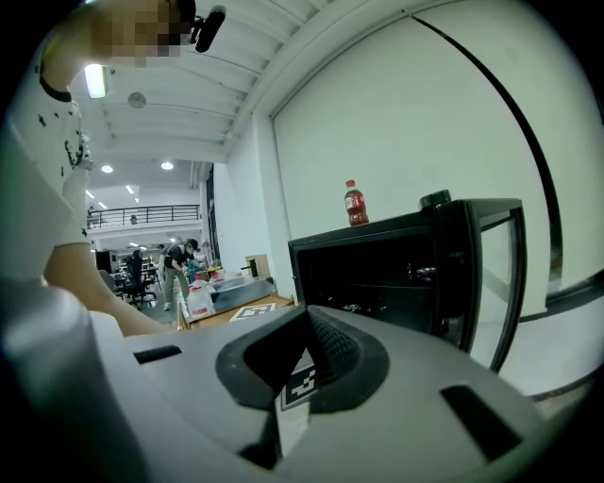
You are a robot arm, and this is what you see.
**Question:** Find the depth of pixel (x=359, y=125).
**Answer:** about 0.73m

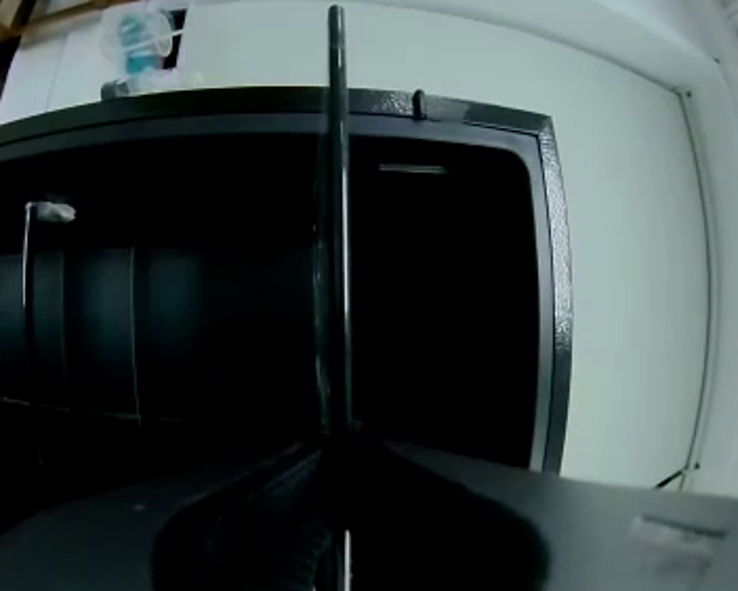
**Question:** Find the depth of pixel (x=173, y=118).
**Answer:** about 0.16m

